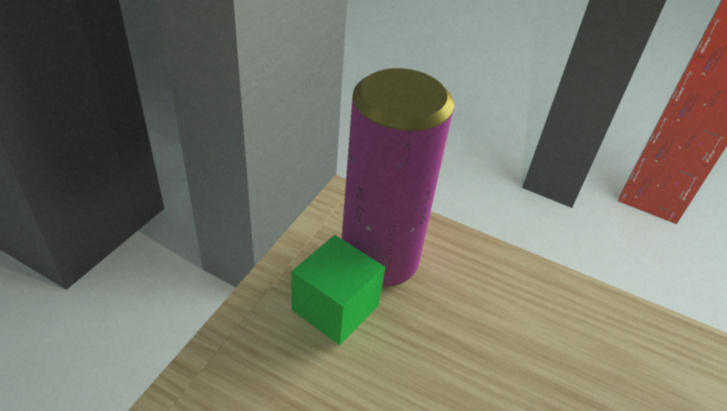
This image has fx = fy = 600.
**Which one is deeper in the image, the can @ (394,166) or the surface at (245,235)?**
the surface at (245,235)

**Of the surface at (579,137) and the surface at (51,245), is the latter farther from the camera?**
no

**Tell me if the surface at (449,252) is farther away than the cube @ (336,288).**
yes

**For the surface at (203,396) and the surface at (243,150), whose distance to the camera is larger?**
the surface at (243,150)

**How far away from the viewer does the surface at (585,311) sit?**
38.6 cm

